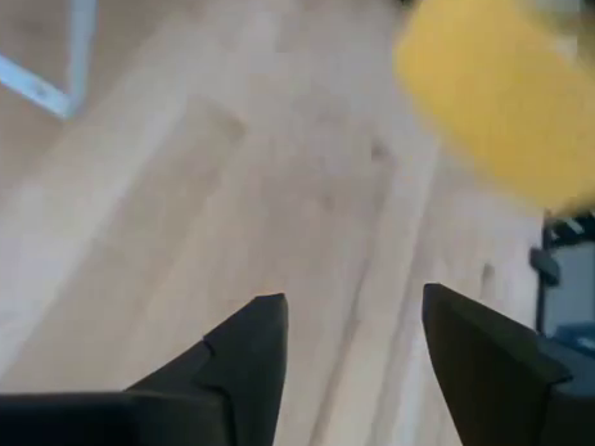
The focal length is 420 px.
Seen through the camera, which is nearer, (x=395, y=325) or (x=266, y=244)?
(x=266, y=244)

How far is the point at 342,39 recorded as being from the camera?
1.376 feet

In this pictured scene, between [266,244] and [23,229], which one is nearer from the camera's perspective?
[23,229]

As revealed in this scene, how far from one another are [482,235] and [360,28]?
257mm

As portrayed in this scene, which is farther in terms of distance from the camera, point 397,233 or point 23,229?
point 397,233

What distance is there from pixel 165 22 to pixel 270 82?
9.2cm

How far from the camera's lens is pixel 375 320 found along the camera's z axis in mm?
341

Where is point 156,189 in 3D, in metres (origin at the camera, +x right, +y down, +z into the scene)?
(-0.094, -0.022, 0.281)

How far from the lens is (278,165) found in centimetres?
33.5

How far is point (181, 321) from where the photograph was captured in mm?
266

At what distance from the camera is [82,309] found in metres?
0.241

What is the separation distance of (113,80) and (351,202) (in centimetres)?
20.4

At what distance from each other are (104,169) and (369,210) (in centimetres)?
21.4

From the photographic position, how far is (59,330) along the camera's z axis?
23.3 cm

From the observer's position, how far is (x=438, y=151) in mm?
447

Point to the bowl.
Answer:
(527, 100)

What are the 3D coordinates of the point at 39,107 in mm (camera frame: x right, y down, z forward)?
(-158, -71, 259)

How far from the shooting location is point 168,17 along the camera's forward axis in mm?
324
